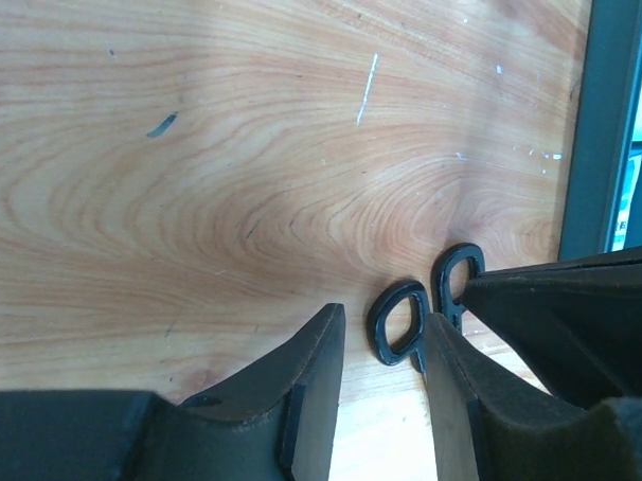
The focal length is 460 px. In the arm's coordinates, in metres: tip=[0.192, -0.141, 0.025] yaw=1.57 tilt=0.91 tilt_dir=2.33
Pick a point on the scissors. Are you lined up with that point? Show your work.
Scissors: at (408, 288)
Spot straight below the gripper: (344, 298)
Gap right in the image ≈ 0.029 m
Gap up in the image ≈ -0.002 m
Image right, in the arm's axes = (cos(yaw), sin(yaw)) = (cos(1.57), sin(1.57)) = (0.001, 1.000)
Image up, in the arm's axes = (-sin(yaw), cos(yaw)) = (-1.000, 0.001)
Move = gap right × image right + gap up × image up = 0.029 × (0.001, 1.000) + (-0.002) × (-1.000, 0.001) = (0.002, 0.029) m
New position = tip + move = (0.192, -0.141) + (0.002, 0.029) = (0.194, -0.112) m
Length of the move = √(0.002² + 0.029²) = 0.029 m
Lined up (within 0.02 m)? 0.029 ≥ 0.02, so no
